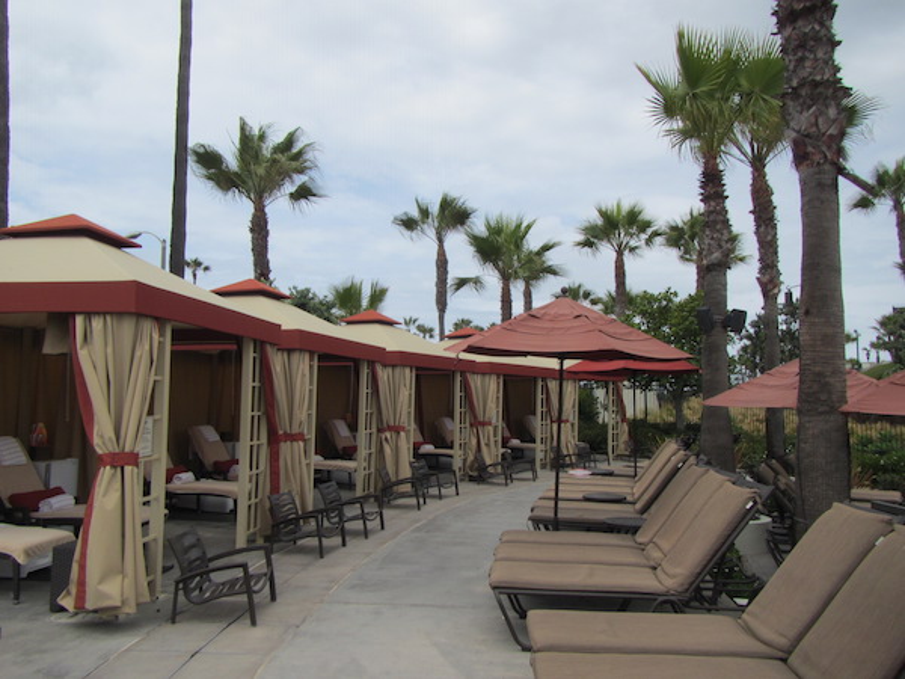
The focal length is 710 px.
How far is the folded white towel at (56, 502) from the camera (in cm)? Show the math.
Opposite edges: (38, 506), (75, 499)
Real size ~ 38.0 cm
Apparent size = sqrt((75 - 38)**2 + (506 - 499)**2) = 38 px
Depth = focal length * real size / apparent size = 710 * 38.0 / 38 = 710.0 cm
